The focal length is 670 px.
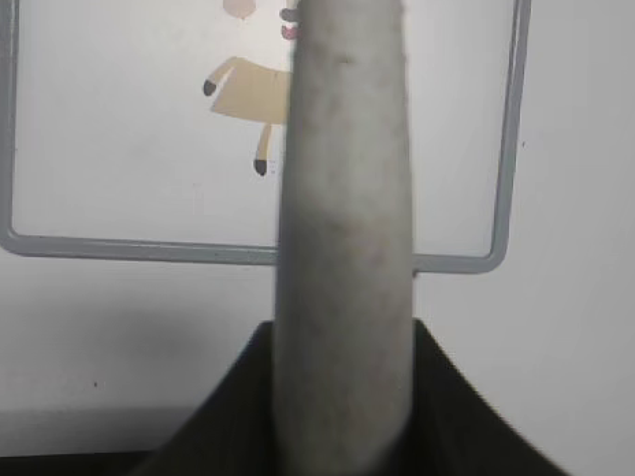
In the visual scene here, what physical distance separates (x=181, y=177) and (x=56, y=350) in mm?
92

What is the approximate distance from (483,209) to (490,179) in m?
0.014

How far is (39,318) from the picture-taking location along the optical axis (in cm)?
29.3

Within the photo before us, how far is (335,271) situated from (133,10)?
23.1cm

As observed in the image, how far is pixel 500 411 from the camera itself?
331mm

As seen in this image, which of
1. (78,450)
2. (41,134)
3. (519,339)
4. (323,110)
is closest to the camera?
(323,110)

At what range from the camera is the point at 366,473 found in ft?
0.283

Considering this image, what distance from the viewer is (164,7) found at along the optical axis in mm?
280

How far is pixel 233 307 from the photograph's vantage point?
0.305 meters

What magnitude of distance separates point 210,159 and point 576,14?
0.182m

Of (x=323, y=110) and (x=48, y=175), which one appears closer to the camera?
(x=323, y=110)

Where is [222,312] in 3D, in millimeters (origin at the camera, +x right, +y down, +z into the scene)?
(-43, 34, 304)

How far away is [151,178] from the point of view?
288 mm

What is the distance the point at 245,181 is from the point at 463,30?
119 millimetres

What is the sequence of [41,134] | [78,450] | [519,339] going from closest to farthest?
1. [41,134]
2. [78,450]
3. [519,339]

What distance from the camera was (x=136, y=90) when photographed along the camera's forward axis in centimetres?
28.3

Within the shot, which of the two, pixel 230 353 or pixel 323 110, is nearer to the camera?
pixel 323 110

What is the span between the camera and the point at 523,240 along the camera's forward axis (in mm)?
321

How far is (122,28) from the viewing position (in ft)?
0.916

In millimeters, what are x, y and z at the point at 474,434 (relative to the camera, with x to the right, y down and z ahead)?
(19, 24, 81)

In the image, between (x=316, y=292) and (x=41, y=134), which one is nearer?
(x=316, y=292)

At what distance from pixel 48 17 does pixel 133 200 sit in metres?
0.079

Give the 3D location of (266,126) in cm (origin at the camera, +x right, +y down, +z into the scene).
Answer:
(-2.2, -4.8, 29.2)
